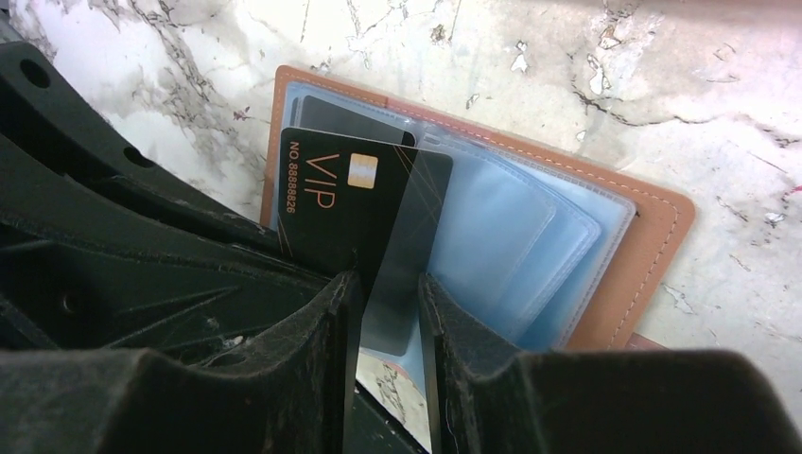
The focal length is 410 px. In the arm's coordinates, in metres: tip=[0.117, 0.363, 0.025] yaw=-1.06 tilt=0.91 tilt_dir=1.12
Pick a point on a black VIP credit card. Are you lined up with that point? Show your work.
Black VIP credit card: at (363, 186)
Going straight down, the gripper lands at: (389, 281)
Error right in the picture ≈ -0.001 m
Error up in the picture ≈ 0.035 m
Picture right, in the arm's axes = (cos(yaw), sin(yaw)) = (cos(-1.06), sin(-1.06)) = (0.489, -0.872)
Picture up, in the arm's axes = (-sin(yaw), cos(yaw)) = (0.872, 0.489)
Move = error right × picture right + error up × picture up = -0.001 × (0.489, -0.872) + 0.035 × (0.872, 0.489) = (0.030, 0.018) m
Goal = tip + move = (0.117, 0.363) + (0.030, 0.018) = (0.147, 0.381) m
Distance to move = √(0.030² + 0.018²) = 0.035 m
Lined up (within 0.02 m)? 0.035 ≥ 0.02, so no
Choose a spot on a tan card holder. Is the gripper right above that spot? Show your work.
Tan card holder: at (664, 218)
Going straight down, the gripper lands at: (389, 281)
Error right in the picture ≈ 0.082 m
Error up in the picture ≈ 0.027 m
Picture right, in the arm's axes = (cos(yaw), sin(yaw)) = (cos(-1.06), sin(-1.06)) = (0.489, -0.872)
Picture up, in the arm's axes = (-sin(yaw), cos(yaw)) = (0.872, 0.489)
Move = error right × picture right + error up × picture up = 0.082 × (0.489, -0.872) + 0.027 × (0.872, 0.489) = (0.064, -0.058) m
Goal = tip + move = (0.117, 0.363) + (0.064, -0.058) = (0.181, 0.305) m
Distance to move = √(0.064² + (-0.058)²) = 0.086 m
Lined up (within 0.02 m)? 0.086 ≥ 0.02, so no
